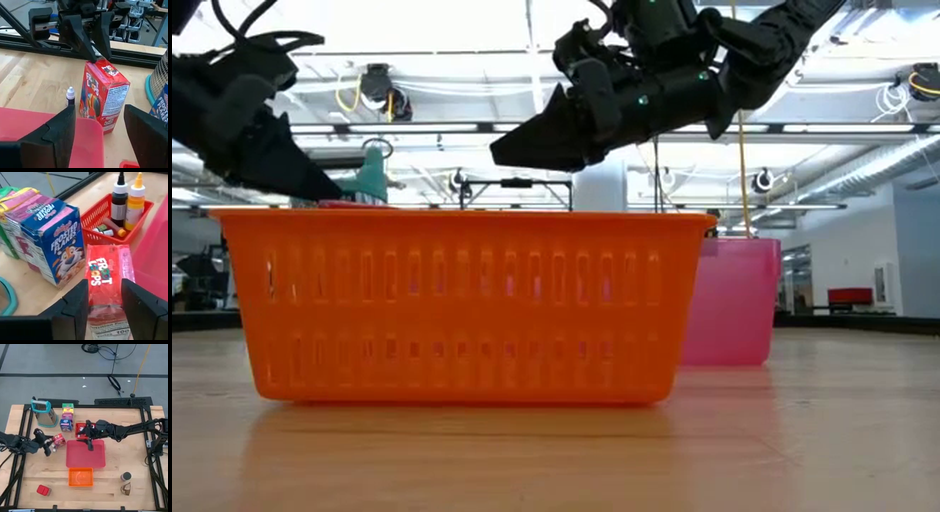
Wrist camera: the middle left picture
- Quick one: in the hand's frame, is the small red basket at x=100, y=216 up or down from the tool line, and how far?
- 2.4cm up.
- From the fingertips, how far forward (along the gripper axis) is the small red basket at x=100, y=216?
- Around 27.4cm.
